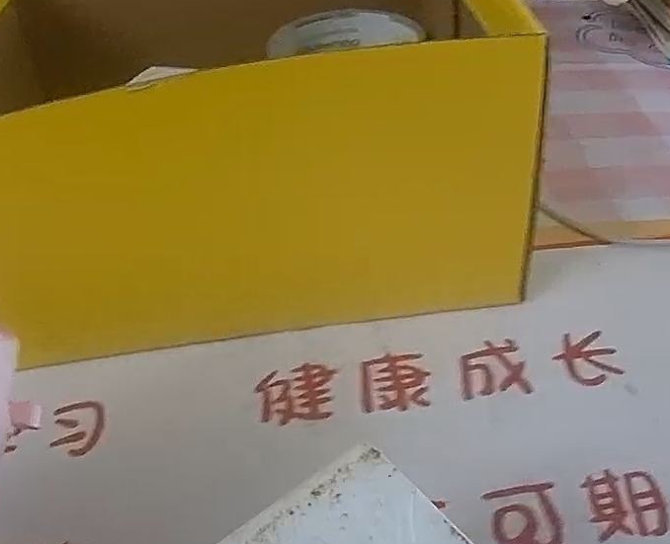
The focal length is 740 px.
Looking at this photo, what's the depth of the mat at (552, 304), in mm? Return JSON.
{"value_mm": 294}

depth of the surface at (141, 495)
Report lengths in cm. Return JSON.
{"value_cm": 24.5}

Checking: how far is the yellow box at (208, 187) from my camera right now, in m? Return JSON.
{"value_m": 0.242}

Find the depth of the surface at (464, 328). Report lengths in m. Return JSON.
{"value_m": 0.288}

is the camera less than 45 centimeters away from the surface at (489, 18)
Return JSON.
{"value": true}

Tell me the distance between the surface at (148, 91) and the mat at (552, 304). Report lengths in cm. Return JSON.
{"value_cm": 17.8}

